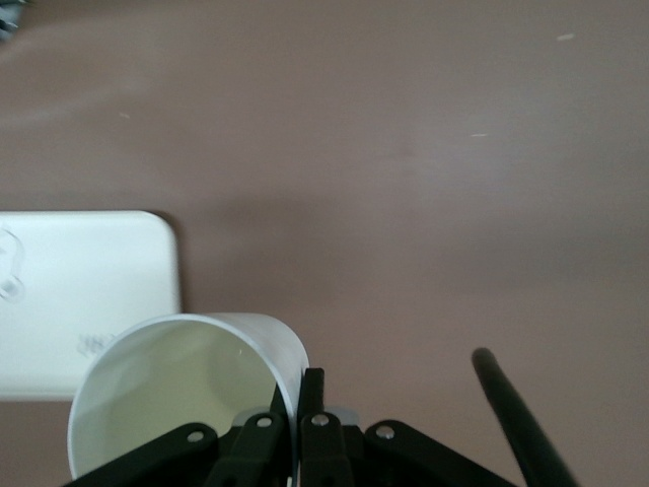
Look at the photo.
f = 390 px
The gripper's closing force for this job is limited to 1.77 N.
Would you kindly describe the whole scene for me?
A black gripper with visible screws has one side of a white cup's rim between its fingers. A flat white object with rounded corners lies at the left, and a dark rod-like object sticks up at the lower right. The surface behind them is a smooth greyish brown and mostly bare.

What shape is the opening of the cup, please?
The cup's opening is round.

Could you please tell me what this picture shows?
It shows a black gripper holding the rim of a white cup above a plain brownish surface, with a white rounded object beside it.

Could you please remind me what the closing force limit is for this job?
It is 1.77 N.

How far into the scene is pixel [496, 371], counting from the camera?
About 42.3cm.

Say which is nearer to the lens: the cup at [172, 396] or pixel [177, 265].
The cup at [172, 396].

